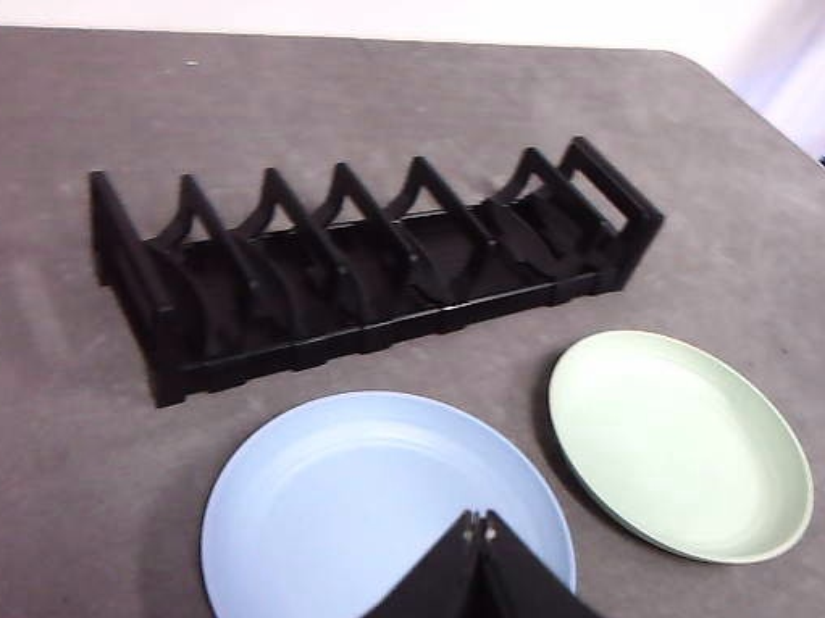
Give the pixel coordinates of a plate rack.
(373, 260)
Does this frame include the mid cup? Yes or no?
No
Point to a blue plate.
(373, 534)
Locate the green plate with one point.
(680, 441)
